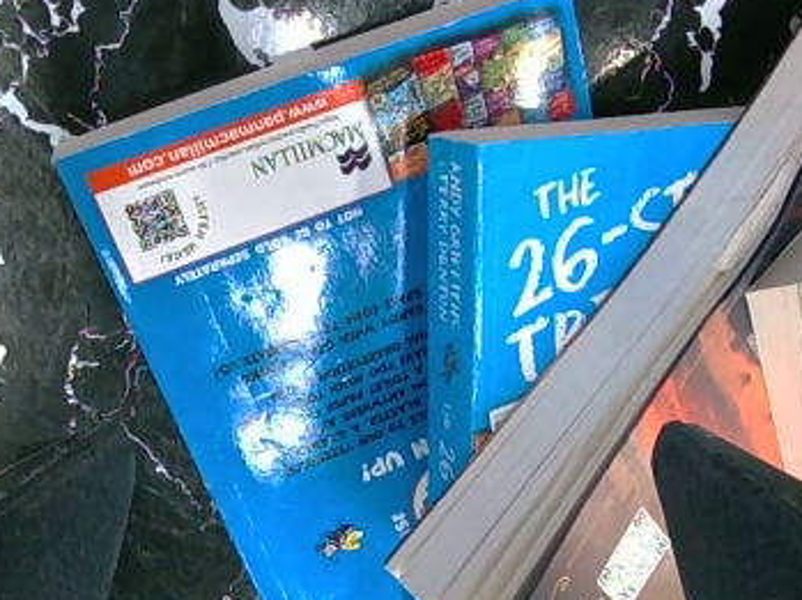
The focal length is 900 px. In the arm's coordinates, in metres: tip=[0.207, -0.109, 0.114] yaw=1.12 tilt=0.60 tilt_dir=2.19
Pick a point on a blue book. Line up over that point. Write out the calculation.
Blue book: at (253, 210)
Where the gripper would land: (299, 288)
Error right in the picture ≈ -0.011 m
Error up in the picture ≈ 0.020 m
Picture right, in the arm's axes = (cos(yaw), sin(yaw)) = (cos(1.12), sin(1.12)) = (0.436, 0.900)
Picture up, in the arm's axes = (-sin(yaw), cos(yaw)) = (-0.900, 0.436)
Move = error right × picture right + error up × picture up = -0.011 × (0.436, 0.900) + 0.020 × (-0.900, 0.436) = (-0.023, -0.001) m
Target = tip + move = (0.207, -0.109) + (-0.023, -0.001) = (0.184, -0.110) m
Length of the move = √((-0.023)² + (-0.001)²) = 0.023 m
Already lined up (within 0.02 m)? 0.023 ≥ 0.02, so no
